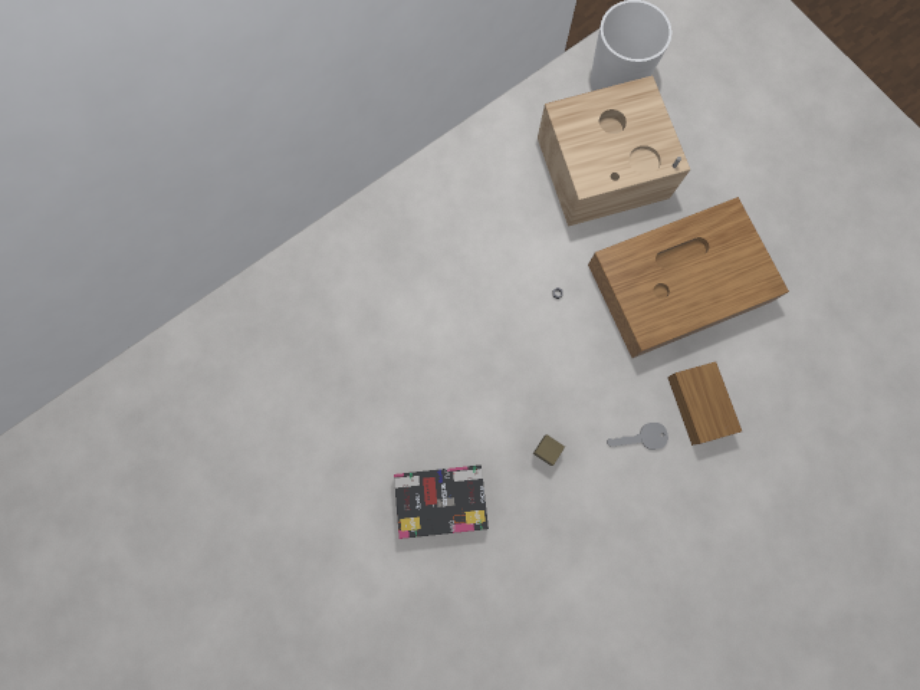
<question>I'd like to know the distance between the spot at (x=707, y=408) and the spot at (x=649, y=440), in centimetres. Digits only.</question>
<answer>6.1</answer>
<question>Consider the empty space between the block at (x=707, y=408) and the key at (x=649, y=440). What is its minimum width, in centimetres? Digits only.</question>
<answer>1.9</answer>
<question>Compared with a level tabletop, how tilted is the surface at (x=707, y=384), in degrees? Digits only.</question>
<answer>0</answer>
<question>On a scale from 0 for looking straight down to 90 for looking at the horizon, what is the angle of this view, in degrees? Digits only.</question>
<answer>13</answer>
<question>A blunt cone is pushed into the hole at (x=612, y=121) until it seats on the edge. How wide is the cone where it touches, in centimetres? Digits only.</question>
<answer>2.6</answer>
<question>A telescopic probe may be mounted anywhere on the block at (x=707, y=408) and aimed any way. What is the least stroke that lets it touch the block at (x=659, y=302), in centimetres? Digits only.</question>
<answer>2.9</answer>
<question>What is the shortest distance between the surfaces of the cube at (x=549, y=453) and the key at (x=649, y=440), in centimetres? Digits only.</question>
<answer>4.3</answer>
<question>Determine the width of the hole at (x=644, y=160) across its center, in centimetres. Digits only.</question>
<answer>3.0</answer>
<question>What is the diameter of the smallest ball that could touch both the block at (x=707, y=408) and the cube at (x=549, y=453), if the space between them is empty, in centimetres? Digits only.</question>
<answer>11.9</answer>
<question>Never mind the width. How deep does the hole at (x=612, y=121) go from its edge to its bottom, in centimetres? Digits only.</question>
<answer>1.4</answer>
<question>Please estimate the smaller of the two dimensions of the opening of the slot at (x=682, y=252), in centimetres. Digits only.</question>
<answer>1.8</answer>
